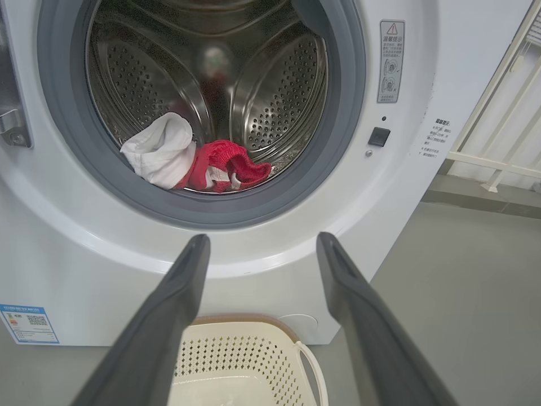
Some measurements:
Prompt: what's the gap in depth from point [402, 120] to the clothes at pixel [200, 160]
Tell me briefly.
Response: By about 2.8 inches.

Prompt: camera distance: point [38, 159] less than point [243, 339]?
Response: Yep

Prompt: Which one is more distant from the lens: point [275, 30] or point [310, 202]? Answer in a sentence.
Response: It's point [275, 30].

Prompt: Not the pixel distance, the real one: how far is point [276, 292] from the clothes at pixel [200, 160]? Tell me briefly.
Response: approx 9.6 inches

